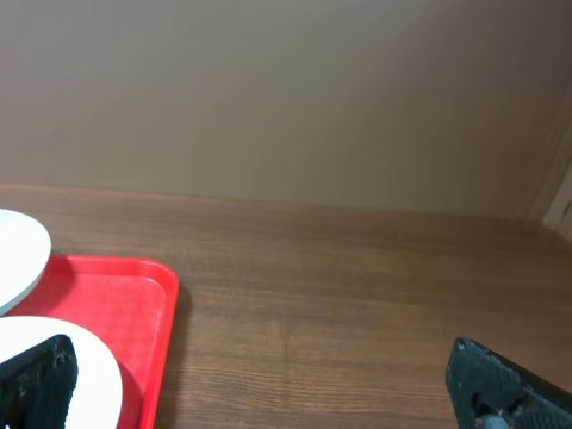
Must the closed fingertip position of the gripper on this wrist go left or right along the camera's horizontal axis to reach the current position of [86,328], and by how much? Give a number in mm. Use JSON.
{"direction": "left", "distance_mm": 172}

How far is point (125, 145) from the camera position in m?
0.57

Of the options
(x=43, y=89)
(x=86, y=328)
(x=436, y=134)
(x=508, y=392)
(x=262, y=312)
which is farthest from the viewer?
(x=436, y=134)

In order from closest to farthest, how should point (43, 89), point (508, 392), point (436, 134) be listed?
point (508, 392)
point (43, 89)
point (436, 134)

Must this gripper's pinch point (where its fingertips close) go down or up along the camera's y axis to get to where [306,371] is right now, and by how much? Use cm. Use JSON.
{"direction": "down", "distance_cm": 9.8}

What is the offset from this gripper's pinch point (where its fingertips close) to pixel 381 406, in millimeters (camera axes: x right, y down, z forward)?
(81, 116, 211)

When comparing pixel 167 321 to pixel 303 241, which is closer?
pixel 167 321

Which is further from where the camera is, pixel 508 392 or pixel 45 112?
pixel 45 112

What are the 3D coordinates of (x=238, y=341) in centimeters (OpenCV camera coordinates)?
(-4.3, 11.5, 34.8)

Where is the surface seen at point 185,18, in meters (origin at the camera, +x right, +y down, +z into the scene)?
(-0.134, -0.261, 0.503)

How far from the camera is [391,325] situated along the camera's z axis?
1.301 feet

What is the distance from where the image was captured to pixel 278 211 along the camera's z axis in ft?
1.99

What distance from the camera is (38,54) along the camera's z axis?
1.655ft

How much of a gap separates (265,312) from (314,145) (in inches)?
11.89

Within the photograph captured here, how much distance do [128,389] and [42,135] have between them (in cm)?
44.1

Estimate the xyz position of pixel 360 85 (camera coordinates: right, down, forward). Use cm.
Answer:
(10.7, -18.7, 56.5)

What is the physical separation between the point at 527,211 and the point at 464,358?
0.70 meters

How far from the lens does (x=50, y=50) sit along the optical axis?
50.4 centimetres

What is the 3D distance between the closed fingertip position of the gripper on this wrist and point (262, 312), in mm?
299

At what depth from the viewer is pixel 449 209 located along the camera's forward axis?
673 millimetres

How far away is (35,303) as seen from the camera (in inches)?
13.78

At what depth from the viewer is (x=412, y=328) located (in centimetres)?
39.8

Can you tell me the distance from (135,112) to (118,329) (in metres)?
0.34

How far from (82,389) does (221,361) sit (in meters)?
0.11

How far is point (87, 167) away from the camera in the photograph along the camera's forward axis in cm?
58.1

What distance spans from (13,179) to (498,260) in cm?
73.3

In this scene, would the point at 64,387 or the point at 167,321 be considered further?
the point at 167,321
